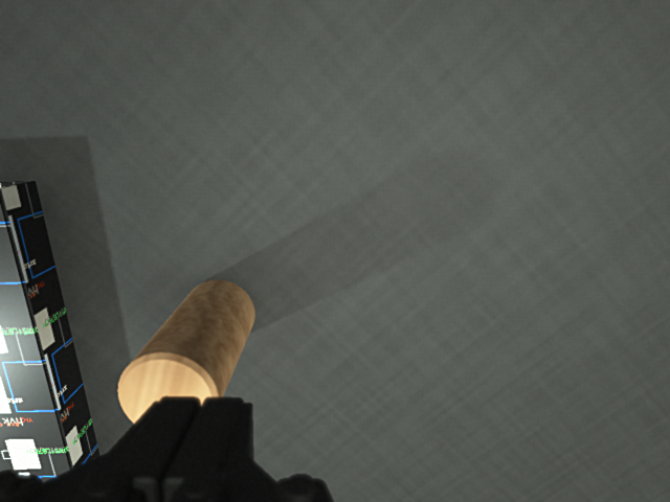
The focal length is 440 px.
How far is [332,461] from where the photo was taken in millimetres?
217

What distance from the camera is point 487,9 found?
0.157m

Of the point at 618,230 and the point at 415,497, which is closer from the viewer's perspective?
the point at 618,230

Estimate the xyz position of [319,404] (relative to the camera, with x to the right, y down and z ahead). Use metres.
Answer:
(-0.007, 0.072, 0.207)

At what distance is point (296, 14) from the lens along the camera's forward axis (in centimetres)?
15.9

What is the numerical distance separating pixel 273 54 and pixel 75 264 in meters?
0.121

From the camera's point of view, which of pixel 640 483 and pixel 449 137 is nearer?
pixel 449 137

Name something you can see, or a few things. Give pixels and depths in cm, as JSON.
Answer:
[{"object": "cylinder", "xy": [191, 349], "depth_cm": 13.5}]

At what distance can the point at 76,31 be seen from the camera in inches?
6.34

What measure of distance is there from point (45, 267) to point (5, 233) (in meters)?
0.023

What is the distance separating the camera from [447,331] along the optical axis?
19.5 cm

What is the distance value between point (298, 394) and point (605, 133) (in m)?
0.170

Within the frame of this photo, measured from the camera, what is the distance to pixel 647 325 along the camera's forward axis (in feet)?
0.634

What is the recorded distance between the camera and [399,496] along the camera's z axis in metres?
0.223

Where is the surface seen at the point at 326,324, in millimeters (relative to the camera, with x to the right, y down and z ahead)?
(-4, 33, 195)

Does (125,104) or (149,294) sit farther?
(149,294)

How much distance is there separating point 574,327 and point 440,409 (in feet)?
0.232

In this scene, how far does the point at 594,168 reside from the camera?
0.173m
